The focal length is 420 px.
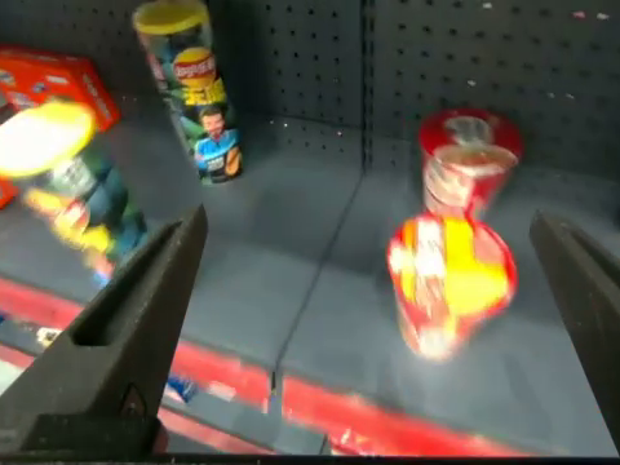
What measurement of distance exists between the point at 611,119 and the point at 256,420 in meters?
0.687

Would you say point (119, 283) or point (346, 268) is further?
point (346, 268)

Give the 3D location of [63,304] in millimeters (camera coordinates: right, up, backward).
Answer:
(-255, -75, -459)

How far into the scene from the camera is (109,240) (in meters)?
0.339

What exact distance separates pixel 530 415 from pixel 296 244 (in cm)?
27.7

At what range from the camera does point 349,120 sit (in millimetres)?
516

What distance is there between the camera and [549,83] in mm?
403

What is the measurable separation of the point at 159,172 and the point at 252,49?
0.666 ft

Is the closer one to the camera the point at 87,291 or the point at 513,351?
the point at 513,351

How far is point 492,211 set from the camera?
0.477 metres

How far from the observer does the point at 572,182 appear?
0.479 meters

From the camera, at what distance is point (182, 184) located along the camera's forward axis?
553 millimetres

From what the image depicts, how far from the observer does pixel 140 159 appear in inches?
23.38

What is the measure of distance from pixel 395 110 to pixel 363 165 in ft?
0.280

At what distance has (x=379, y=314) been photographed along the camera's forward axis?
0.409 meters

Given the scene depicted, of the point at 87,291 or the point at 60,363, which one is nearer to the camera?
the point at 60,363

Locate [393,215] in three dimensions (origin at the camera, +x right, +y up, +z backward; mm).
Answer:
(98, 20, -487)
